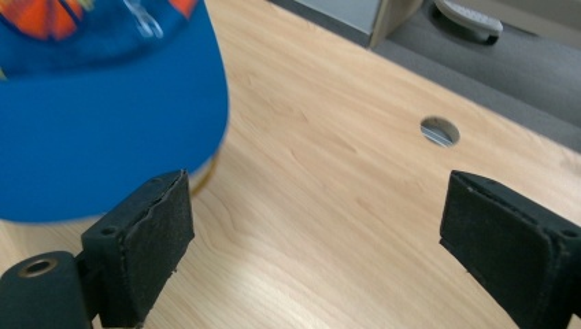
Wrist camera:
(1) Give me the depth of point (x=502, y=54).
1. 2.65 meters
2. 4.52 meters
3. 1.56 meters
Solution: 3.
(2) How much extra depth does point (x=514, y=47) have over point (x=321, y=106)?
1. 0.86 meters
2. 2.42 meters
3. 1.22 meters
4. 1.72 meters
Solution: 3.
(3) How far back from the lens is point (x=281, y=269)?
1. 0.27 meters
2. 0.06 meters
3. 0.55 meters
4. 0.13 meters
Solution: 1.
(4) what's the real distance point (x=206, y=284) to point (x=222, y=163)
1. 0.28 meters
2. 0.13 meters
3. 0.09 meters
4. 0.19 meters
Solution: 2.
